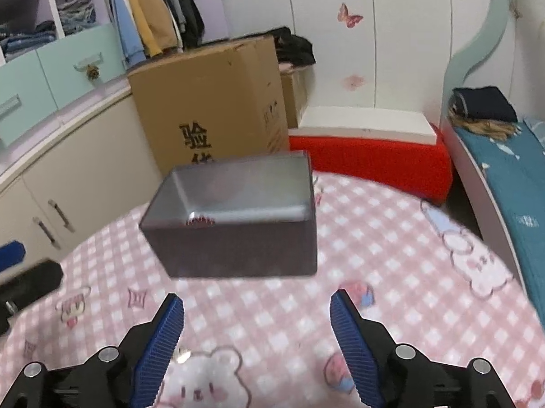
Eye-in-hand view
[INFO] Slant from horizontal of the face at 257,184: 88°
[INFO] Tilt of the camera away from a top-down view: 52°
